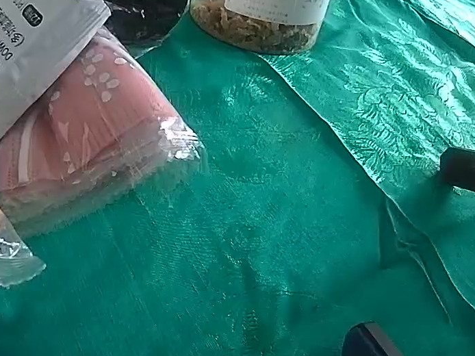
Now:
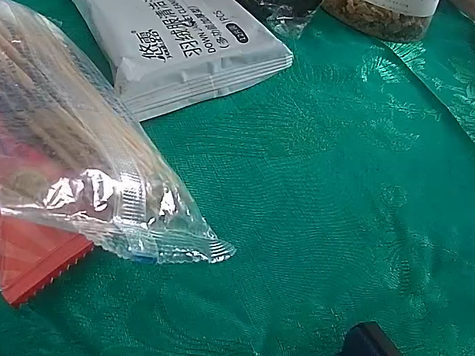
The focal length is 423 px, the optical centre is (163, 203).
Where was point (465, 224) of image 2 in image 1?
[337, 262]
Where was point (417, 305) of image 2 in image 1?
out of view
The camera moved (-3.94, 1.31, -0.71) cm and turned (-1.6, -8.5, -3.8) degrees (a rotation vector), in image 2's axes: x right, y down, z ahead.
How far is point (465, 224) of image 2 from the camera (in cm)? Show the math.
Same point in image 1: (337, 262)
Lens distortion: too large to triangulate
Depth: about 13.5 cm
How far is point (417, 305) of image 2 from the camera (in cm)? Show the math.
Same point in image 1: out of view, so can't triangulate
Depth: about 11.7 cm
